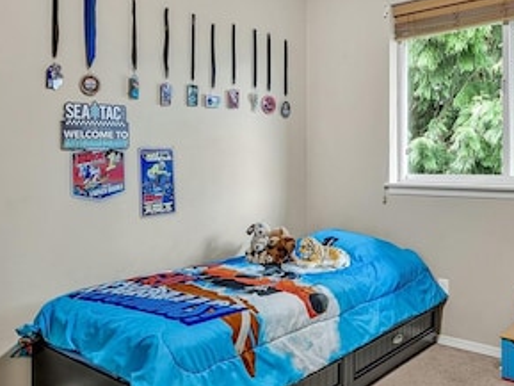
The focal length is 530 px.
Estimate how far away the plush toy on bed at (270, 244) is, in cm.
299.6
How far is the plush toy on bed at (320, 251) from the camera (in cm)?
293.8
